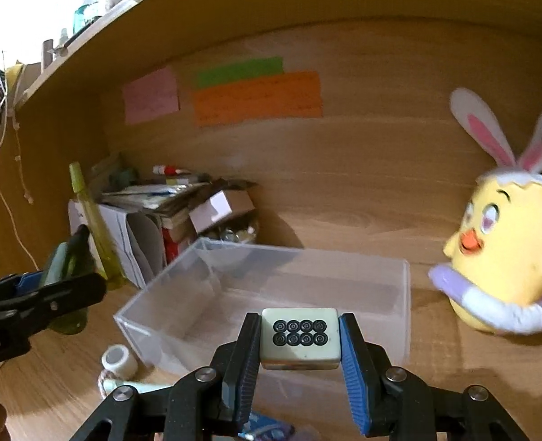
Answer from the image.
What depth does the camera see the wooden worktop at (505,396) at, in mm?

149 mm

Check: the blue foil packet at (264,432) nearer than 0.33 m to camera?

Yes

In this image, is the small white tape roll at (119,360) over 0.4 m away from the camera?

No

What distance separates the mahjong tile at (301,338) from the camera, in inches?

4.2 in

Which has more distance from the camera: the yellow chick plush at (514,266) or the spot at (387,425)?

The yellow chick plush at (514,266)

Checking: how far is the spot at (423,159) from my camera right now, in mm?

318 mm

